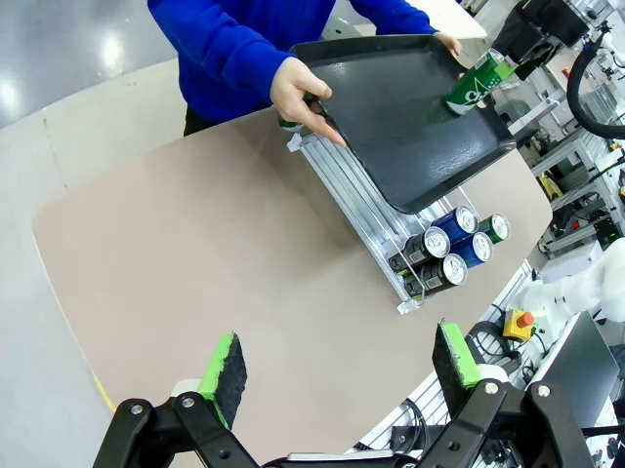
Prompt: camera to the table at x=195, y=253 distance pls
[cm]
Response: 52.5 centimetres

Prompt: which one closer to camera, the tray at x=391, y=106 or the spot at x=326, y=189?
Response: the tray at x=391, y=106

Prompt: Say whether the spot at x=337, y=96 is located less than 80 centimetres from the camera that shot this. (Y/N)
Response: Y

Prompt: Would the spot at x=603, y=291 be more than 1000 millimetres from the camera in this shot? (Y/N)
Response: N

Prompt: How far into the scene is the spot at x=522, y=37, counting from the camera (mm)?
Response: 368 millimetres

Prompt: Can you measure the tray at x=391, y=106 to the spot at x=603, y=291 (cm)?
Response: 69.8 centimetres

